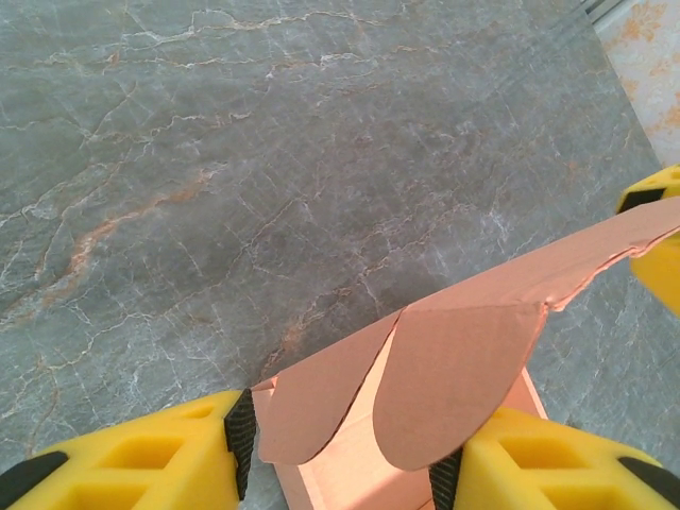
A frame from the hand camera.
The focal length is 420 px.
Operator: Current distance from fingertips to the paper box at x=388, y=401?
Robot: Approximately 19 mm
